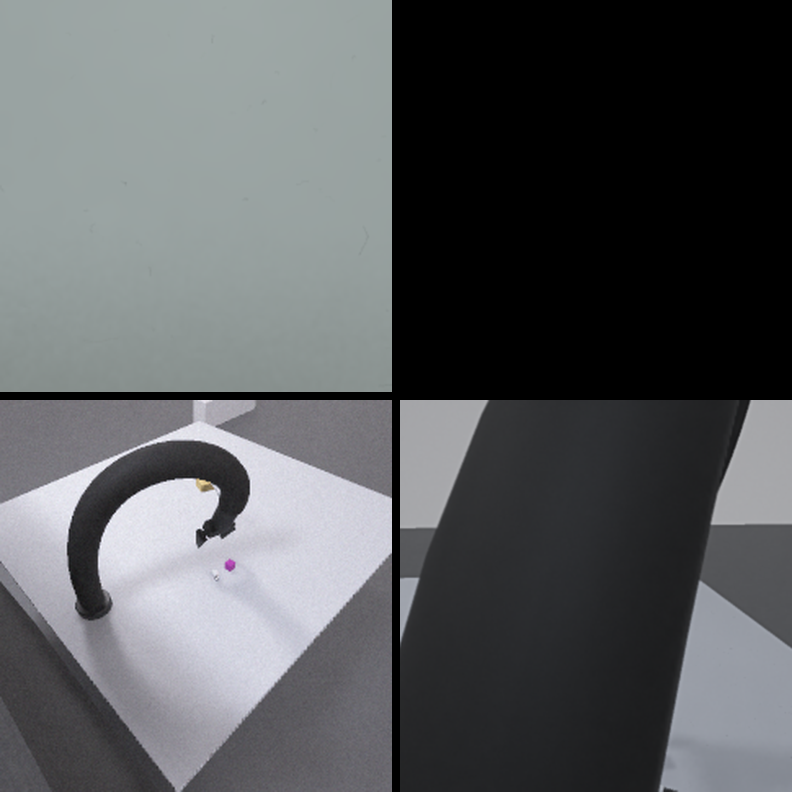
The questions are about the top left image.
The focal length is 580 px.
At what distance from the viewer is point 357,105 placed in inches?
8.50

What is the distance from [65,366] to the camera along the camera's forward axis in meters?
0.198

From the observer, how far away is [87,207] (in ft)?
0.702

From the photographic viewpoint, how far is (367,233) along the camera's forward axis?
20.2cm

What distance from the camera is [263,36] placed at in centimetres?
22.8

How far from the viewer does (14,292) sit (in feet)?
0.680

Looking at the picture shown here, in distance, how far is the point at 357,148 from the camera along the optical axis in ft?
0.693

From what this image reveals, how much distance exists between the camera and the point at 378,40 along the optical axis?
22.3 centimetres
